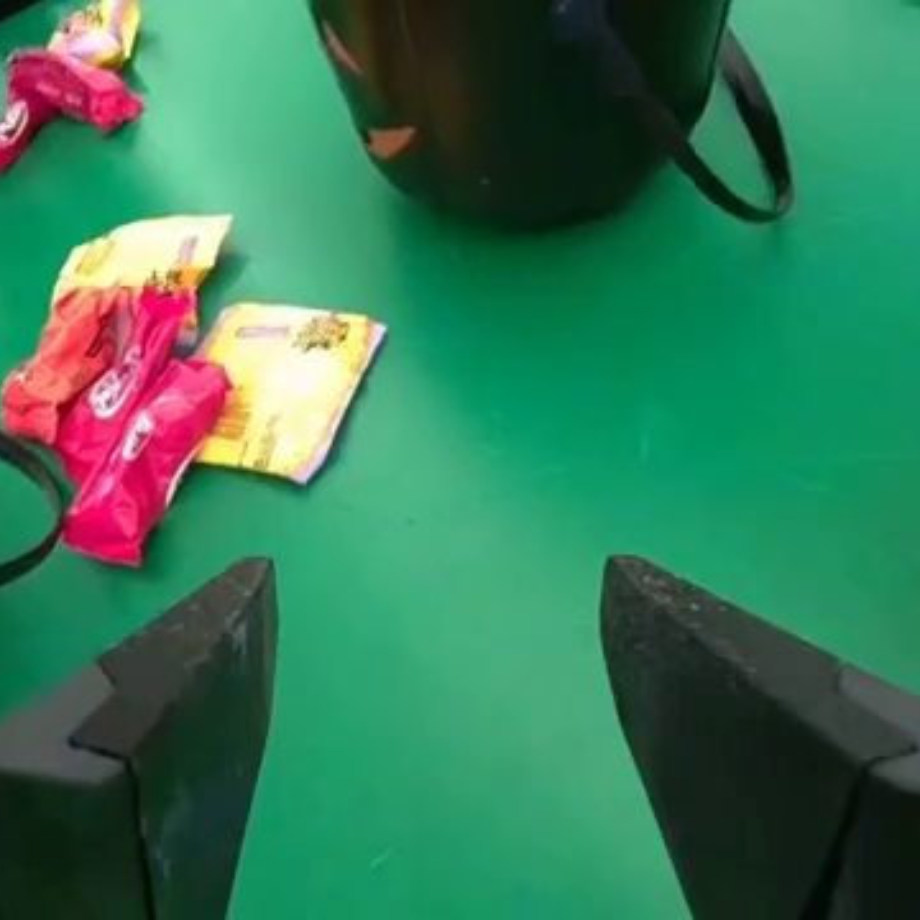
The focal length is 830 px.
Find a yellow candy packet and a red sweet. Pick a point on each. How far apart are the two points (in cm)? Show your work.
Yellow candy packet: pixel (167, 246), depth ≈ 38.1 cm
Red sweet: pixel (121, 502), depth ≈ 30.2 cm
Offset in the image plane ≈ 11.3 cm
Depth offset = 38.1 − 30.2 = 7.9 cm
Distance = √(offset in the image plane² + depth offset²) = √(11.3² + 7.9²) = 13.8 cm
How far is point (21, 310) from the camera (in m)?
0.407
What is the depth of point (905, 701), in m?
0.067
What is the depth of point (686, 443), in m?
0.282
